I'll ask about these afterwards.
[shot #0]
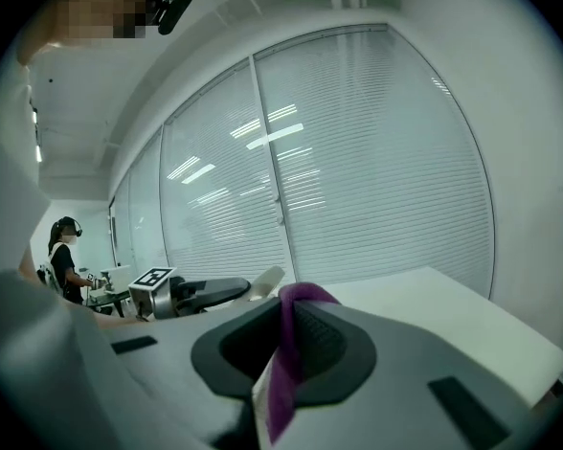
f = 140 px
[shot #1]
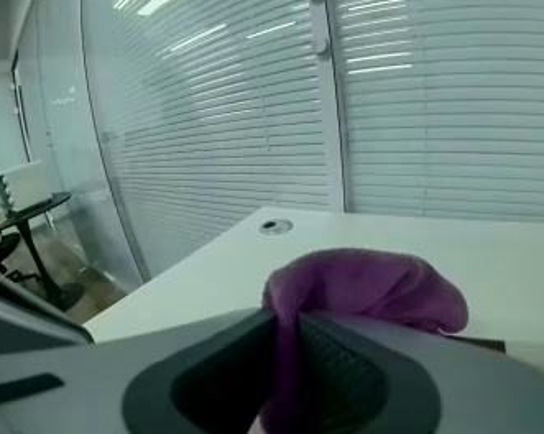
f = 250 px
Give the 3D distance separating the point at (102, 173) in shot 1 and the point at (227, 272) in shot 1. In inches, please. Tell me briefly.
approx 41.6 inches
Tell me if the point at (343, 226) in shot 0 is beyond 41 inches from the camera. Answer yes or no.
no
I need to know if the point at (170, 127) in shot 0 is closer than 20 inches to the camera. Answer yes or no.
no
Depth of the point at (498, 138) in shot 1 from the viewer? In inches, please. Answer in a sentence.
That's 12.4 inches.
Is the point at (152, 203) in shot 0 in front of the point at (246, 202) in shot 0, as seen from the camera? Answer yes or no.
no
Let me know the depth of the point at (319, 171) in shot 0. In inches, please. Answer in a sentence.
It's 24.0 inches away.
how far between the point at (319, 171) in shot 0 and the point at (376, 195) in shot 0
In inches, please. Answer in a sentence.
That's roughly 10.6 inches.
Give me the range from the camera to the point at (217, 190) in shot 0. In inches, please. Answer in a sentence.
The camera is 31.8 inches from the point at (217, 190) in shot 0.
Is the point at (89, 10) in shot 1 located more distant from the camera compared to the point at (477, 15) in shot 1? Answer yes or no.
yes
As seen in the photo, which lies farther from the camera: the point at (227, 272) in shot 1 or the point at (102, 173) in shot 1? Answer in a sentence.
I think the point at (102, 173) in shot 1.
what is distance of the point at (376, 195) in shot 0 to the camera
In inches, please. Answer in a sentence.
That's 20.9 inches.
